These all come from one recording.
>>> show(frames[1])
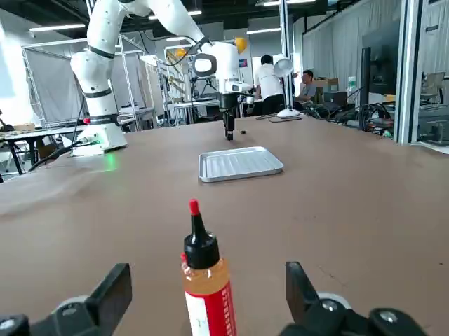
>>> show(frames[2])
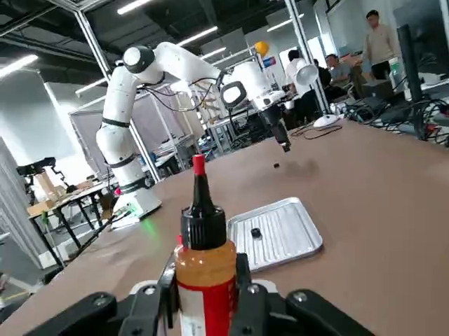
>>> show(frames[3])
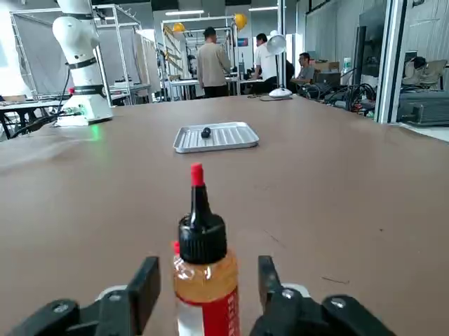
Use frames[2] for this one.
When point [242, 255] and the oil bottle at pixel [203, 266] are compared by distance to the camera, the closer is the oil bottle at pixel [203, 266].
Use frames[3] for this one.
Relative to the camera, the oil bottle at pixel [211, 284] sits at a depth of 11.9 cm.
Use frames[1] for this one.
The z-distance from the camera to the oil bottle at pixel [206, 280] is 17.4 cm.
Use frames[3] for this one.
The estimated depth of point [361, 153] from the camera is 52.0 cm.
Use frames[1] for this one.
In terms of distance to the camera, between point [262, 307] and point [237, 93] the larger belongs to point [237, 93].
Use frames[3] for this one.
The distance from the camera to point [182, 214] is 34.4 cm.
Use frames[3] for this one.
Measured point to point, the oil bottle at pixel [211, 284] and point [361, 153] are 48.8 cm apart.
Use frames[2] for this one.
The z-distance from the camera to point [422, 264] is 37.0 cm.
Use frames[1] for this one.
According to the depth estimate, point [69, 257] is 36.9 cm from the camera.
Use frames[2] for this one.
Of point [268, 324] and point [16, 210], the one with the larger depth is point [16, 210].
